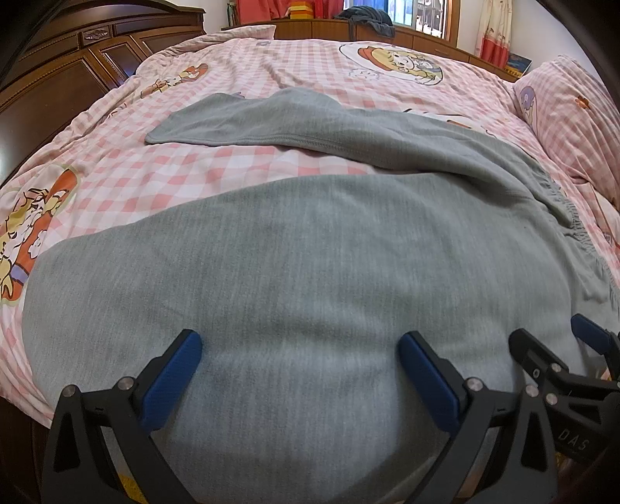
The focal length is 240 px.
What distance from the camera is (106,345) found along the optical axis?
0.09 meters

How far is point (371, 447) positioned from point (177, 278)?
0.389 feet

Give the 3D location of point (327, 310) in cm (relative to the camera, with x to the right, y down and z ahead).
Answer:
(1.2, 1.9, 10.1)

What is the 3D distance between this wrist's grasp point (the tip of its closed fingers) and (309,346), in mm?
37

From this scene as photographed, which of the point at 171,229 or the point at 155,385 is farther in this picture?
the point at 171,229

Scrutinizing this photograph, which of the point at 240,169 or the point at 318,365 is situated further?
the point at 240,169

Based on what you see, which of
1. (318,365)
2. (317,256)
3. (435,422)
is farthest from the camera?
(317,256)

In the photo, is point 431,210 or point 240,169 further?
point 240,169

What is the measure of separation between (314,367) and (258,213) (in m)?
0.09

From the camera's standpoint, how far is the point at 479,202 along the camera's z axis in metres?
0.14

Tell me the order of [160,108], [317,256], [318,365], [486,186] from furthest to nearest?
[160,108], [486,186], [317,256], [318,365]

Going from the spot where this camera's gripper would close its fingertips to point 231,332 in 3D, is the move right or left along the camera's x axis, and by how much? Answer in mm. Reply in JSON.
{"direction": "left", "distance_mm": 30}

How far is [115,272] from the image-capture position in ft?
0.38

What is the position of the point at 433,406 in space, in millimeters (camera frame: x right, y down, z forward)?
(48, 51, 65)

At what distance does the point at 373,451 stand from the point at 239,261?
0.10m

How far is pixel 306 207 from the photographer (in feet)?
0.43

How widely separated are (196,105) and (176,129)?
68mm

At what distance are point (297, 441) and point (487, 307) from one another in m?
0.11

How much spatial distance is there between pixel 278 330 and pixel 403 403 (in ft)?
0.20

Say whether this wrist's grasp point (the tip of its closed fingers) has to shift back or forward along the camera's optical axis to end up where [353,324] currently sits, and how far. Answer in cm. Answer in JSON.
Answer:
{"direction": "back", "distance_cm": 3.3}

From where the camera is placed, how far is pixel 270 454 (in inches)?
2.75

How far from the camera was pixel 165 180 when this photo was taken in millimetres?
169

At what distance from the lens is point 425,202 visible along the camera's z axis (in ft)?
0.44

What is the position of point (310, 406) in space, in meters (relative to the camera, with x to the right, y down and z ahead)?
(0.004, 0.053, 0.079)

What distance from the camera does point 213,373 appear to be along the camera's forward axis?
0.293 feet

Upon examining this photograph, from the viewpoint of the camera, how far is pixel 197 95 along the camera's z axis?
335 millimetres

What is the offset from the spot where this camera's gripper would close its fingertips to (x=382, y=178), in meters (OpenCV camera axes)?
(0.055, -0.093, 0.014)
